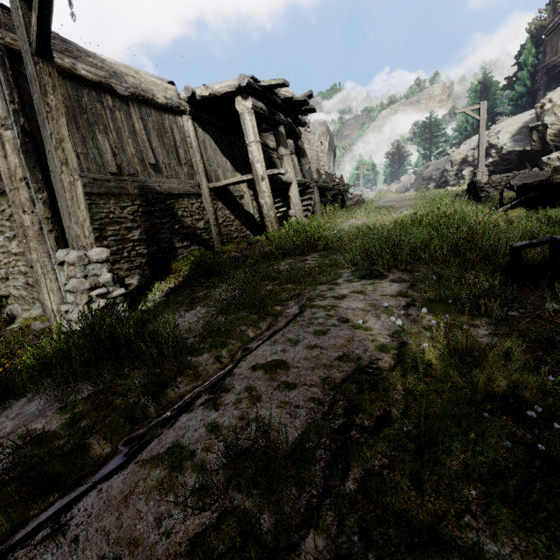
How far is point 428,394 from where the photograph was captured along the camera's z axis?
1826 millimetres

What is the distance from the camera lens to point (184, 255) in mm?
8141

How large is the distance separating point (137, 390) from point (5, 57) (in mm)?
6443

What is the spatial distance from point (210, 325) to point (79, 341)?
52.8 inches

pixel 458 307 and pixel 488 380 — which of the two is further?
pixel 458 307

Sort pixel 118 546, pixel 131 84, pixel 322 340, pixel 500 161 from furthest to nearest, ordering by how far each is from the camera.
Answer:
pixel 500 161
pixel 131 84
pixel 322 340
pixel 118 546

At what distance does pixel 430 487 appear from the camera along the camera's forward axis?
1287mm

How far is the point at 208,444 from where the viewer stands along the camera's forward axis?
1.70m

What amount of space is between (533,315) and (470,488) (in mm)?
2209

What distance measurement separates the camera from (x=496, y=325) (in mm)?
2553

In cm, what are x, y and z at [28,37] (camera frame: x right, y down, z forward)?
(-338, -326, 376)

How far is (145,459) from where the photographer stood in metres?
1.69

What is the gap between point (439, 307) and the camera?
2.95 meters

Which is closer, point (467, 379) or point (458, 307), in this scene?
point (467, 379)

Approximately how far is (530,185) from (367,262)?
21.8 ft

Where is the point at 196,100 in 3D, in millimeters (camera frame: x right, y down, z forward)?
(-2630, -5659, 8812)

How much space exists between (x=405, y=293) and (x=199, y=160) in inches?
323

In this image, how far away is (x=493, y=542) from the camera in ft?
3.57

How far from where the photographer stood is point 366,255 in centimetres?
508

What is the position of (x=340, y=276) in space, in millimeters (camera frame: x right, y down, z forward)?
(971, -49, 4473)

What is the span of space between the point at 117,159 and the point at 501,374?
313 inches

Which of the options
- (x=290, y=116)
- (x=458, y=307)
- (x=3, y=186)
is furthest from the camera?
(x=290, y=116)
